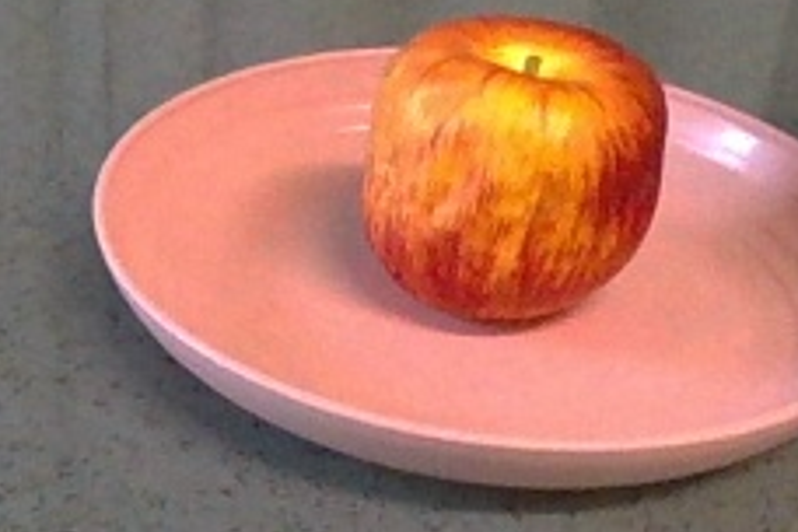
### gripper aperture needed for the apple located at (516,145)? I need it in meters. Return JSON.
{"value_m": 0.065}

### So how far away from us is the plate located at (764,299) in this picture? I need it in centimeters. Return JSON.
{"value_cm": 34.3}

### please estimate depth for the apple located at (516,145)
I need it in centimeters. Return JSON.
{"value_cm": 29.7}

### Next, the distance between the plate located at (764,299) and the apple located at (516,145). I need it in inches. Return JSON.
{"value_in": 3.6}

